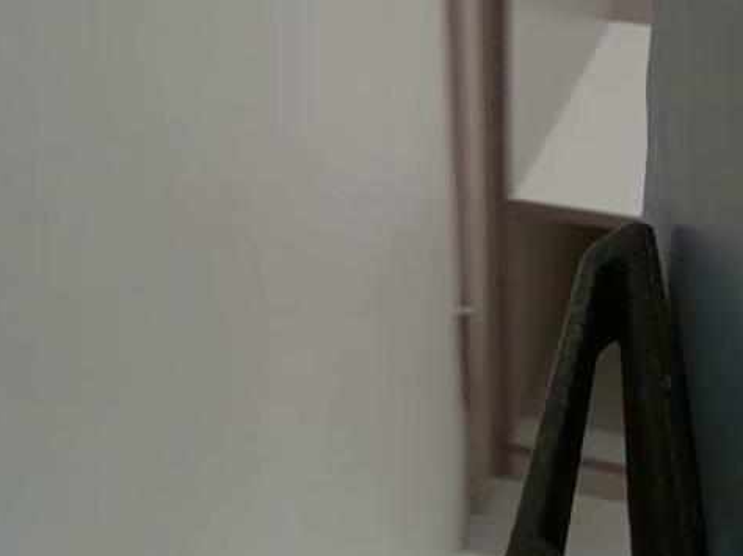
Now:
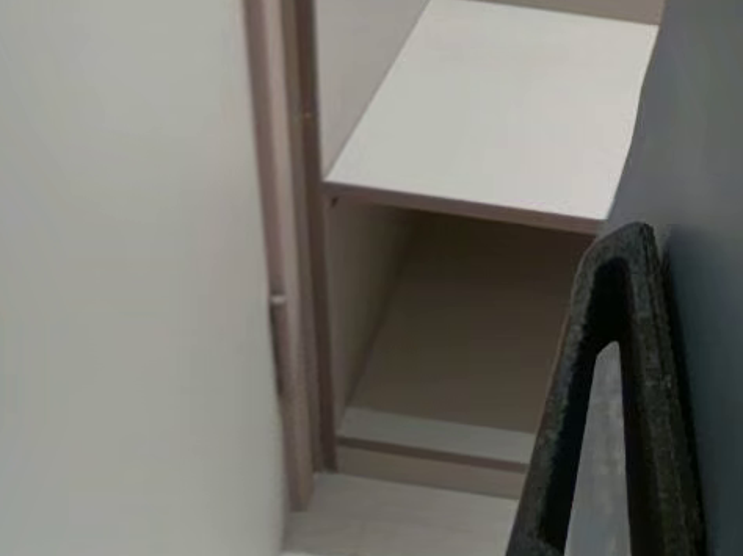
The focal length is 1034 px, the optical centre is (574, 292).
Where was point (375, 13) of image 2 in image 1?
[561, 40]
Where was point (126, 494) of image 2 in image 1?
[337, 483]
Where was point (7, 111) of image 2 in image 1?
[262, 127]
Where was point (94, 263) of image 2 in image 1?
[322, 268]
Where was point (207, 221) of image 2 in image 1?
[410, 233]
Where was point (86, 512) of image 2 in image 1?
[306, 497]
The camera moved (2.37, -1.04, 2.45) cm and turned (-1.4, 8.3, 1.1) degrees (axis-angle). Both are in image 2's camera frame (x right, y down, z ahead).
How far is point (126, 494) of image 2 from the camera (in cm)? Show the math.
In image 1: (337, 483)
Lens distortion: small
With the camera's turn undone = (337, 483) rotated by (1.4, -8.3, -1.1) degrees = (178, 471)
Parallax in x = 178 − 126 = 52 px
Pixels from centre = 178 − 574 = -396 px
Depth = (focal length × move right − pixels from centre × move ahead) ÷ parallax = (1034 × 2.37 − (-396) × 2.45) ÷ 52 = (2450.58 − (-970.2)) ÷ 52 = 3420.78 ÷ 52 = 65.8 cm
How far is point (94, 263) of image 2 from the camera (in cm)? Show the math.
In image 1: (322, 268)
Lens distortion: small
With the camera's turn undone = (322, 268) rotated by (1.4, -8.3, -1.1) degrees = (155, 247)
Parallax in x = 155 − 94 = 61 px
Pixels from centre = 155 − 574 = -419 px
Depth = (focal length × move right − pixels from centre × move ahead) ÷ parallax = (1034 × 2.37 − (-419) × 2.45) ÷ 61 = (2450.58 − (-1026.55)) ÷ 61 = 3477.13 ÷ 61 = 57.0 cm
